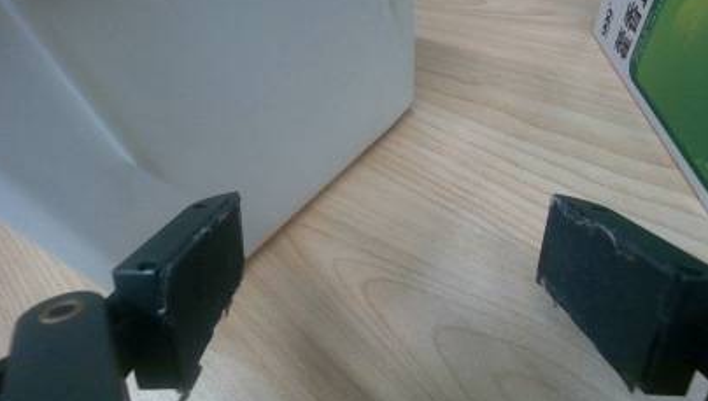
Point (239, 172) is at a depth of 124 mm.
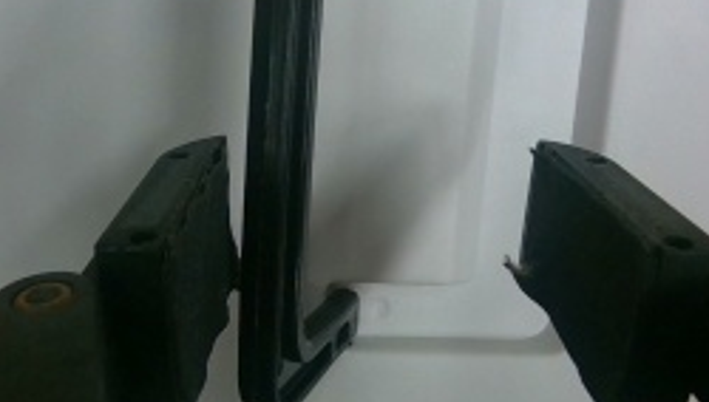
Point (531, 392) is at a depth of 165 mm.
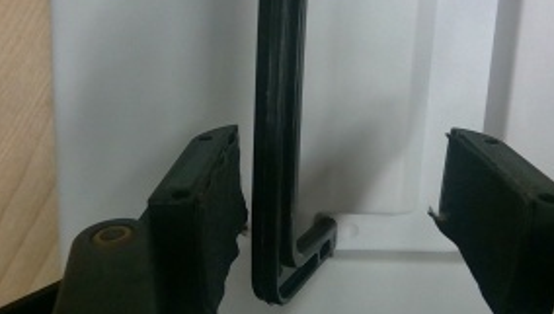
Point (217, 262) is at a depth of 86 mm.
